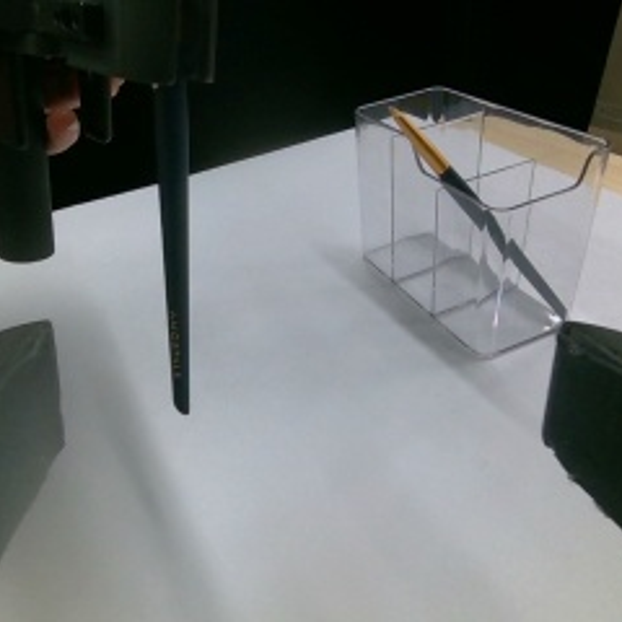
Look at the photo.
(1) Measure the width of the box at (478, 247) from the image. A rough figure will do.
Solution: 126 millimeters.
(2) Quick one: depth of the box at (478, 247)? A rough figure will do.
Solution: 260 millimeters.
